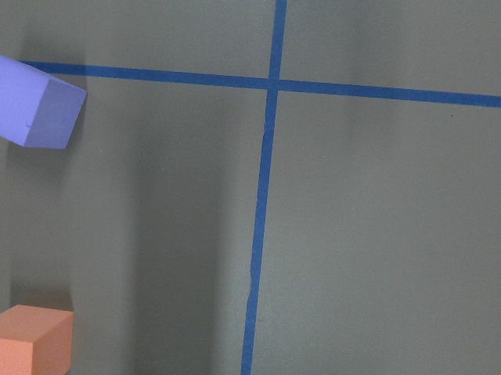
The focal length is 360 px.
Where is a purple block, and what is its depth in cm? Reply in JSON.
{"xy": [39, 102], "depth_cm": 29.0}
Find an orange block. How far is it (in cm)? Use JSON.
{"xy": [34, 340], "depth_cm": 30.7}
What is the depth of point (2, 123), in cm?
29.3
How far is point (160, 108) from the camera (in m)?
0.34
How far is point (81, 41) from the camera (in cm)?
34.4
